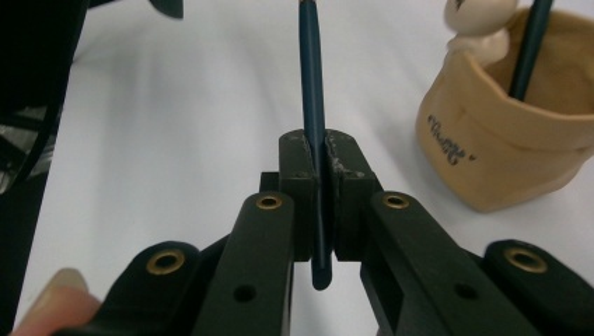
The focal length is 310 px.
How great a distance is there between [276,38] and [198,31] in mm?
94

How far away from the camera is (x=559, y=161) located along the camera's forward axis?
12.8 cm

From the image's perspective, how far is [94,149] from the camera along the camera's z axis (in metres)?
0.24

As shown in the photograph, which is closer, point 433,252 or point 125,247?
point 433,252

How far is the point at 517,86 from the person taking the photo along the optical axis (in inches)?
5.96

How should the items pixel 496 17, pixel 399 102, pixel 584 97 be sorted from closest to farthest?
pixel 496 17 → pixel 584 97 → pixel 399 102

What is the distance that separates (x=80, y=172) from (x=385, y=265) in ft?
0.81

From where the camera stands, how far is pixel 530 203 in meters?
0.17

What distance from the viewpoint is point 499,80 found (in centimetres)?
16.6

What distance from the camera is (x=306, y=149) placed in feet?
0.31

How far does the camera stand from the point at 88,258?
18.8 cm

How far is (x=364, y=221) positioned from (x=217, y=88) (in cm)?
22.4

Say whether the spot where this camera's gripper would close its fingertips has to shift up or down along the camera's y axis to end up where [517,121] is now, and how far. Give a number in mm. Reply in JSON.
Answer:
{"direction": "up", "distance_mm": 25}

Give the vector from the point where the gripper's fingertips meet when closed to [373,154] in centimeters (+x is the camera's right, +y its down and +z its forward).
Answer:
(4.3, -1.5, 9.2)

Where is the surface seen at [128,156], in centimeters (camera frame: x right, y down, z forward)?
(-13.0, -0.9, 23.5)

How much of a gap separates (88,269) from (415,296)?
0.20 m

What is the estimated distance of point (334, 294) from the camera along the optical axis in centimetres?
15.6

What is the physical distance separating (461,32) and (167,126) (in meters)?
0.21

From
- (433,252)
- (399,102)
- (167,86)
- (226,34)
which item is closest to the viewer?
(433,252)

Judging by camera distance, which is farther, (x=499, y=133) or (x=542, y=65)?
(x=542, y=65)

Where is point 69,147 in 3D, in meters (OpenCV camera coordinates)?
(-0.188, -0.017, 0.251)

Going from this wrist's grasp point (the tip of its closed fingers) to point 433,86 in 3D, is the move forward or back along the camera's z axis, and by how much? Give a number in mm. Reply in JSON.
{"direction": "forward", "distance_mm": 56}

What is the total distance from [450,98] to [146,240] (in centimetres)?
19.2

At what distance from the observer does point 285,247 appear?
0.197ft

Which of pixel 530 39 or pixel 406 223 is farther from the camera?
pixel 530 39

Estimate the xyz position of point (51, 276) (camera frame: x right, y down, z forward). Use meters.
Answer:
(-0.148, 0.066, 0.182)

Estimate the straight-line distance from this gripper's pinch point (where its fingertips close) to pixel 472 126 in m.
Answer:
0.08
